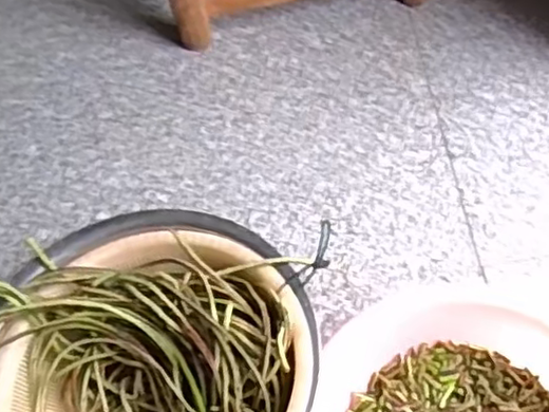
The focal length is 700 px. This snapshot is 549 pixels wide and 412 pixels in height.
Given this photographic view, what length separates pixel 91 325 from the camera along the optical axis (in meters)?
0.726

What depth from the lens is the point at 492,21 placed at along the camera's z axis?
3.355 feet

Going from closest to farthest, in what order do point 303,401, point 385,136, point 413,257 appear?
point 303,401
point 413,257
point 385,136

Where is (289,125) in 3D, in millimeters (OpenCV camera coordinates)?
(23, -108, 962)

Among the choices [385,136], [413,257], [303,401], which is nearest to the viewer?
[303,401]

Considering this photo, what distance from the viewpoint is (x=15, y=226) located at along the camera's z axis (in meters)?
0.923

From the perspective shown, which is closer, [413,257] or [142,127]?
[413,257]

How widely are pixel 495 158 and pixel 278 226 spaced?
29.3 centimetres

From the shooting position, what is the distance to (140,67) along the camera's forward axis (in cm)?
104.7

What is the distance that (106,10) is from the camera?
1127 millimetres

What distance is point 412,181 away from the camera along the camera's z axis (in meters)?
0.888

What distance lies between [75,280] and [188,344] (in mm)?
143

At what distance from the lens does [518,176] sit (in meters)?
0.868

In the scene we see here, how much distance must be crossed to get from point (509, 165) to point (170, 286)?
0.458 metres

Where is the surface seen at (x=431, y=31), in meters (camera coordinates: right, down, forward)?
(0.230, -0.252, 1.025)

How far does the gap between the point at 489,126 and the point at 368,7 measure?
0.916 feet

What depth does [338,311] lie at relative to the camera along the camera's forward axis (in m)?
0.809

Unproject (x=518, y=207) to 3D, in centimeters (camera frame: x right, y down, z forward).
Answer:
(30.4, 0.2, 84.7)

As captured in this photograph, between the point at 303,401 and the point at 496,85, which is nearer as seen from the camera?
the point at 303,401

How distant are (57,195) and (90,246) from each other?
0.665ft

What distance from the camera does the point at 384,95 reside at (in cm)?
97.0

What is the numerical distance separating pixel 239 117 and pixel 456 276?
1.239ft

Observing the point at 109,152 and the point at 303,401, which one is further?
the point at 109,152
